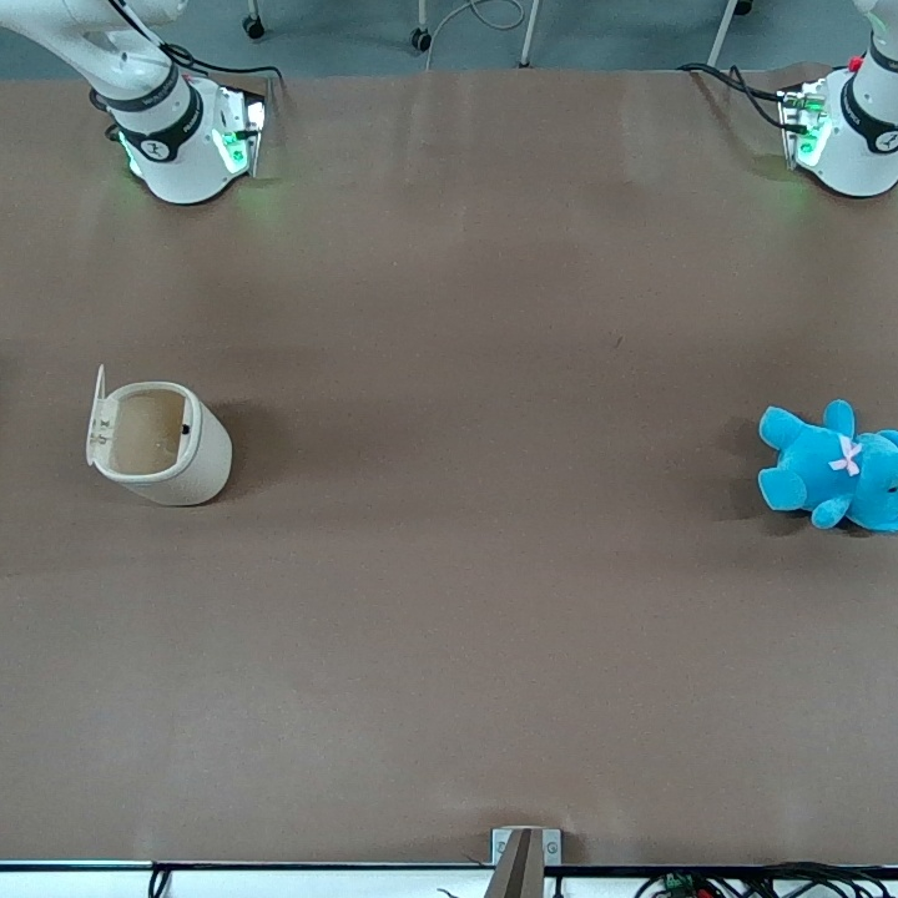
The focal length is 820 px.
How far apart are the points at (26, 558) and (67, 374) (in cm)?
27.1
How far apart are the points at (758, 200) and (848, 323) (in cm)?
24.2
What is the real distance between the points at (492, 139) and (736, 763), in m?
0.980
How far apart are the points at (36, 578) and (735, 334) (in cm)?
101.7
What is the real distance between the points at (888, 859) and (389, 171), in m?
1.171
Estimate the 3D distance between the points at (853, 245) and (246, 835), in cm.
116.1
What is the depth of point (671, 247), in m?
1.252
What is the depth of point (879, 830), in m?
0.961
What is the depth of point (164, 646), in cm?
105.4
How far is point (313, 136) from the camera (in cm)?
133.7
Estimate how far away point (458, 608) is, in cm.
106.3
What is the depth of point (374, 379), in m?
1.179
